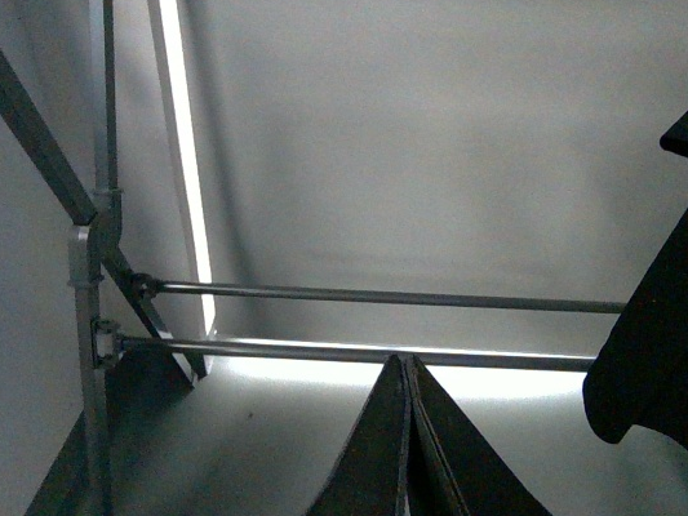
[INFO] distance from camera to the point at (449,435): 75 millimetres
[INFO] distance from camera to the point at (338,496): 63 millimetres
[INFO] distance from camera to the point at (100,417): 929 millimetres
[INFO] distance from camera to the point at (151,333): 1167 millimetres
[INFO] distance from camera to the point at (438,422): 77 millimetres
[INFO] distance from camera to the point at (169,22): 1078 millimetres
